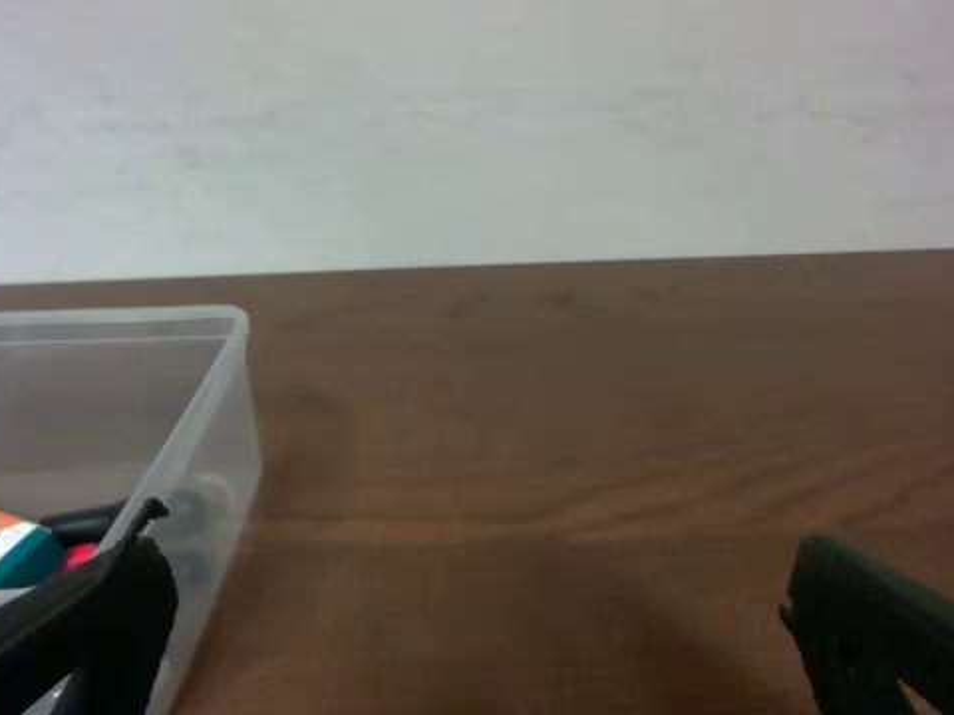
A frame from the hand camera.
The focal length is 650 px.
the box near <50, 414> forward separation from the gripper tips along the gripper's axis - 239 mm
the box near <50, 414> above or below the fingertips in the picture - above
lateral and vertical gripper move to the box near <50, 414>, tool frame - 240 mm to the left, 108 mm down
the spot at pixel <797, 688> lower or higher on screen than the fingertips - lower
